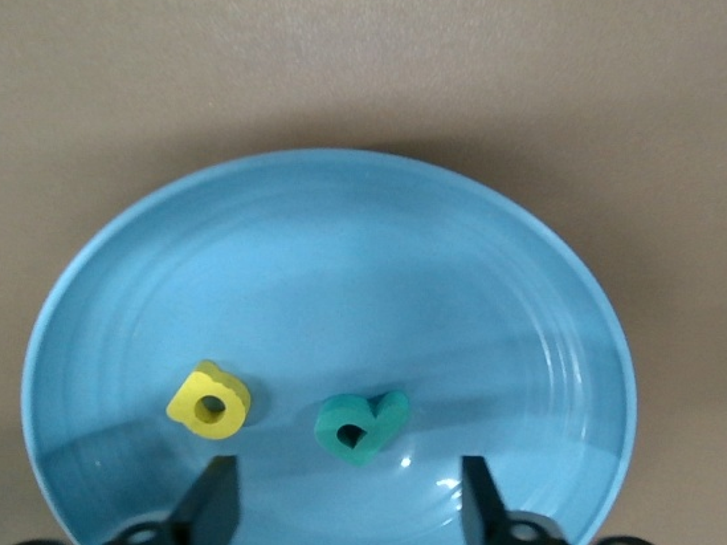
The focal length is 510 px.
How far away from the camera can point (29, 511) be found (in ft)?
0.680

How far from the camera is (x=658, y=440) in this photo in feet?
0.651

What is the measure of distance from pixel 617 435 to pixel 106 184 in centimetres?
18.6

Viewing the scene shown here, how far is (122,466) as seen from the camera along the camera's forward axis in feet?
0.608

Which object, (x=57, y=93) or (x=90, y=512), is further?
(x=90, y=512)

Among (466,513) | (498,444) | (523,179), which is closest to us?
(466,513)

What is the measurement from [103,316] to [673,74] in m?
0.192

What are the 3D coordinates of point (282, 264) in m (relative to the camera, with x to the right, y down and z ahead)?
(-0.026, -0.003, 0.168)

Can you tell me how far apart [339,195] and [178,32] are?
6.5 centimetres

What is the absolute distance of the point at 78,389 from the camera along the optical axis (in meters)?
0.170

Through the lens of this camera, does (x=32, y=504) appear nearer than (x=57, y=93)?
No

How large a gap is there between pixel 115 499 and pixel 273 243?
111 millimetres

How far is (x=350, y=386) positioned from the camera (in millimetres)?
184

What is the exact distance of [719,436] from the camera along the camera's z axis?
0.198m

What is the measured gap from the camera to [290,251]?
166 mm

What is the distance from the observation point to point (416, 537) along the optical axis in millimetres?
205

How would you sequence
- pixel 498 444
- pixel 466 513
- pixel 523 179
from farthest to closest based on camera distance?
pixel 498 444, pixel 523 179, pixel 466 513

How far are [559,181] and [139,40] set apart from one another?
134mm

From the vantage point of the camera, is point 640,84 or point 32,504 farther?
point 32,504

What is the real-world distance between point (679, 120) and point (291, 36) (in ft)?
0.402

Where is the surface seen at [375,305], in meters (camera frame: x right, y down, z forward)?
(0.004, 0.011, 0.173)

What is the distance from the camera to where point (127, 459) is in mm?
186

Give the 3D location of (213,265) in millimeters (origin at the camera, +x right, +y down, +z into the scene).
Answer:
(-48, -2, 167)
